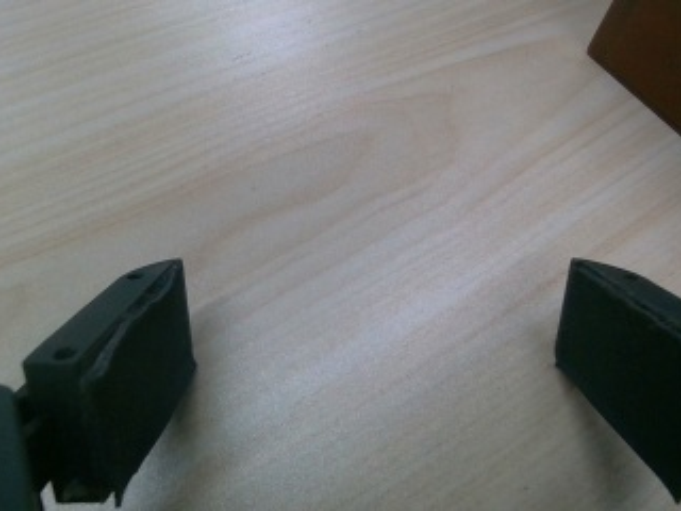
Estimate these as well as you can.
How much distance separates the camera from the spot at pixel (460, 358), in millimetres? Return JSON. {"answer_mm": 105}
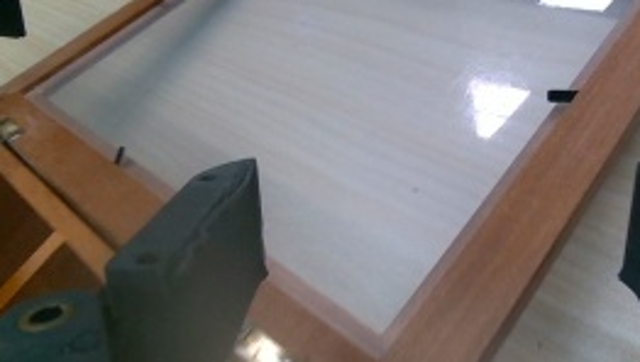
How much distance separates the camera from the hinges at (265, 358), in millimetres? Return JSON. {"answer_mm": 107}
